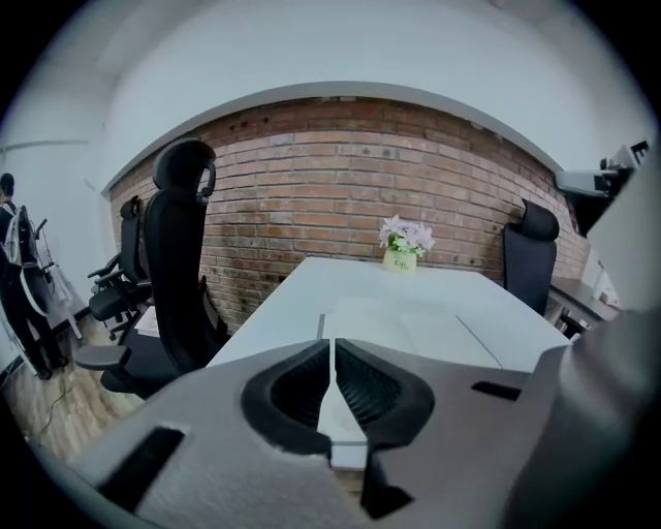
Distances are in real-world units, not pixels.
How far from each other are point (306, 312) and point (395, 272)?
36.4 cm

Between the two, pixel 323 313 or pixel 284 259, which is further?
pixel 284 259

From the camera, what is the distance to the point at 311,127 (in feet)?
1.73

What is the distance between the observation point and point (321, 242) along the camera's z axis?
2.244 ft

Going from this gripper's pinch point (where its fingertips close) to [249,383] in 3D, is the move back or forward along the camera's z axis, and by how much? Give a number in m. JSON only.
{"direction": "back", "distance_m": 0.057}

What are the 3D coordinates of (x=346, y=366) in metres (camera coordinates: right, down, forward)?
(0.010, 0.066, 0.091)

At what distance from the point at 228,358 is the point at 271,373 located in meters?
0.19

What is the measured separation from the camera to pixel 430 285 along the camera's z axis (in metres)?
0.45

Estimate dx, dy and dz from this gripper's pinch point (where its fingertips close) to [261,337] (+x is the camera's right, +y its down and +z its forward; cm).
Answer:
(-12.4, 6.8, 12.5)

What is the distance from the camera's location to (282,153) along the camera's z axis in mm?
576

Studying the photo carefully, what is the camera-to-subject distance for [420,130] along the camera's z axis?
48.0 cm

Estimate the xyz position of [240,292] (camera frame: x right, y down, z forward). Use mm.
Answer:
(-533, 163, 829)

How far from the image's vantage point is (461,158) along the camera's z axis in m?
0.49

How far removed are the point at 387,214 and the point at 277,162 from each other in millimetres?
528

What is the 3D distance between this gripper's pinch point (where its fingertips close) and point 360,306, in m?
0.25

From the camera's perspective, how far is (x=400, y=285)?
448 millimetres

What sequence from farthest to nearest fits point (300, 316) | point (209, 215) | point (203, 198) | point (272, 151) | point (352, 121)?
1. point (209, 215)
2. point (272, 151)
3. point (352, 121)
4. point (203, 198)
5. point (300, 316)

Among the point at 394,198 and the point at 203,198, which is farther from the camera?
the point at 394,198

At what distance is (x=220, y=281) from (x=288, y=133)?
0.87 metres

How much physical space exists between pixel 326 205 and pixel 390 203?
0.876 feet

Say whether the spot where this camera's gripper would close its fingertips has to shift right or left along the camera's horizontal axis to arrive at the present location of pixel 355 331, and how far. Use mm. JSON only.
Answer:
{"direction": "right", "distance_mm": 36}

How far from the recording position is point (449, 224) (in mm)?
590

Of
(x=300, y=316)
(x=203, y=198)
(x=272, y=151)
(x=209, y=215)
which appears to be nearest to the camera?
(x=300, y=316)

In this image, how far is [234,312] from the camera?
88.8cm

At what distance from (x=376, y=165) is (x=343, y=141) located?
170 mm

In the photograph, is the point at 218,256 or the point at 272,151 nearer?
the point at 272,151

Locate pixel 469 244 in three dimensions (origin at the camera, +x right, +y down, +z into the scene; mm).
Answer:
(662, -99, 602)
